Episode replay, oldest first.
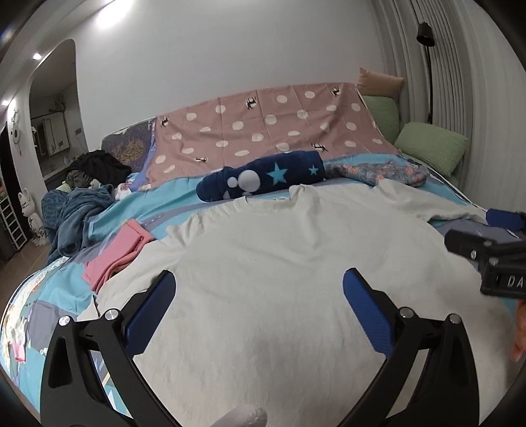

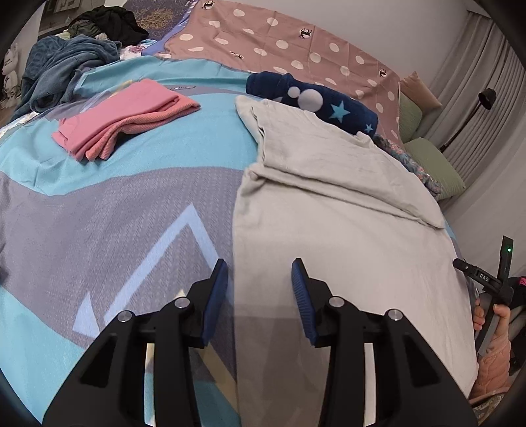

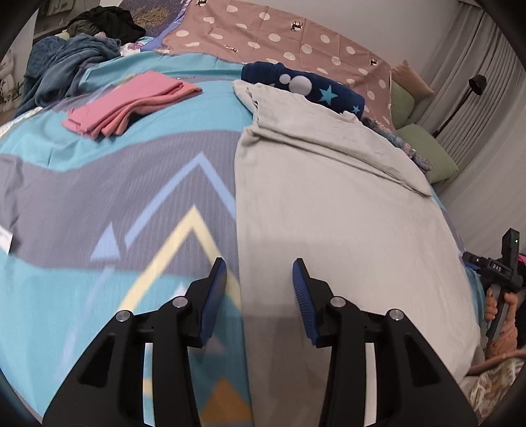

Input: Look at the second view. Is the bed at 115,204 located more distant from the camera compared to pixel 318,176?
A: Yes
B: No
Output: B
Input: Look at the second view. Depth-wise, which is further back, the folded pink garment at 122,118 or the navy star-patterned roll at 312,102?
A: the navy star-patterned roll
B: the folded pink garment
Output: A
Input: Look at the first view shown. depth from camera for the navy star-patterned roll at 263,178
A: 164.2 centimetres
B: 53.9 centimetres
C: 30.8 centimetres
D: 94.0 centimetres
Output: B
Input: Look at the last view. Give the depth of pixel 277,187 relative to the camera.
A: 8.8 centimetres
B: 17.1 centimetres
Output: B
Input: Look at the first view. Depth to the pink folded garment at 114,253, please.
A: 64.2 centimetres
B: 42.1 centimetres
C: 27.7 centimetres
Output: B
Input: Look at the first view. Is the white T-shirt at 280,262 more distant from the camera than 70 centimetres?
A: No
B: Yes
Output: A
